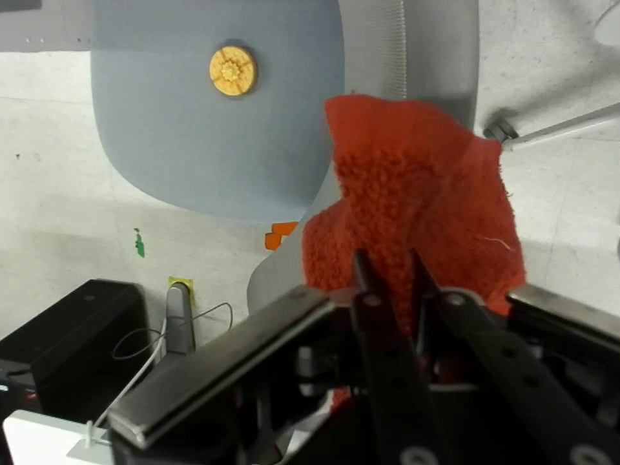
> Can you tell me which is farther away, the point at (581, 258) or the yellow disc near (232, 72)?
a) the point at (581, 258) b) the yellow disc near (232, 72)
a
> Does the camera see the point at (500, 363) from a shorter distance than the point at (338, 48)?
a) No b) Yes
b
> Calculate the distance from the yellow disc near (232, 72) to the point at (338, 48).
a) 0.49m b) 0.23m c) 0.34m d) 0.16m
d
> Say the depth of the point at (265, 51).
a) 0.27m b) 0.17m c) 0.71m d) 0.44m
c
